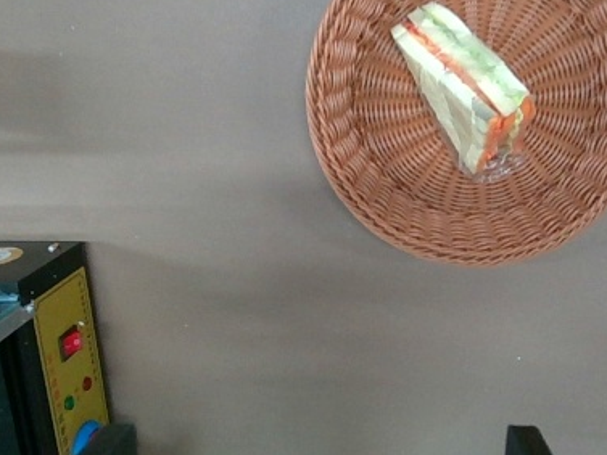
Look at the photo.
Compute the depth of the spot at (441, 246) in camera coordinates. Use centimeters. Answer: 54.9cm.
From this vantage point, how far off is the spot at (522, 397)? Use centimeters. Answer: 63.7cm.
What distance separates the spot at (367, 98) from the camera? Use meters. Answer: 0.565m.
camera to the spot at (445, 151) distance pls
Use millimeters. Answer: 559mm.
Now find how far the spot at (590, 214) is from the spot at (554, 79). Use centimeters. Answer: 12.4cm.
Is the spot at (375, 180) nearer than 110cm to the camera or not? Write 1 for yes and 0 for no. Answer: 1
